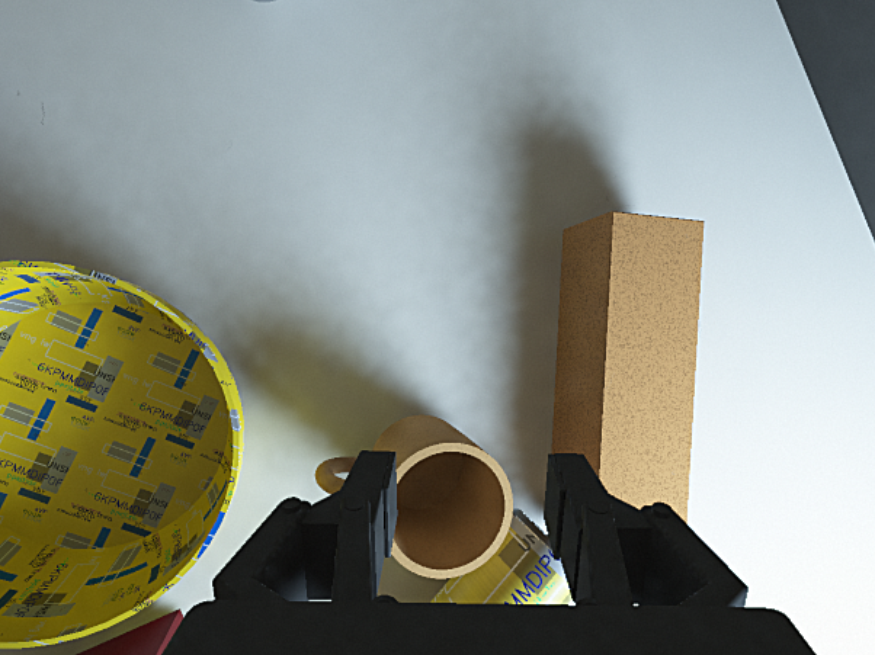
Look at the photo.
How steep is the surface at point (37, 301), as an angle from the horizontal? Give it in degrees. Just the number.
69

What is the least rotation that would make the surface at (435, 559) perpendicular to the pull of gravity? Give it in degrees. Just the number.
90

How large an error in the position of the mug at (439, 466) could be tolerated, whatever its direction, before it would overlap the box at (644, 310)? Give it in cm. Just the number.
6.1

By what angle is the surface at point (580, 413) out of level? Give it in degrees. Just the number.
90

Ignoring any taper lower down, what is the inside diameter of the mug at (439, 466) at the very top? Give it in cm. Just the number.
6.3

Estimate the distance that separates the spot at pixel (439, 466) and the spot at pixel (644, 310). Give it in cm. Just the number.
17.2

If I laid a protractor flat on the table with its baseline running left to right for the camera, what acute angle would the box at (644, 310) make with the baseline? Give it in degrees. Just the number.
87

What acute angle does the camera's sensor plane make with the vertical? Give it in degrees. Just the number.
78

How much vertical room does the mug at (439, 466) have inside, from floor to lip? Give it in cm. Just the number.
8.8

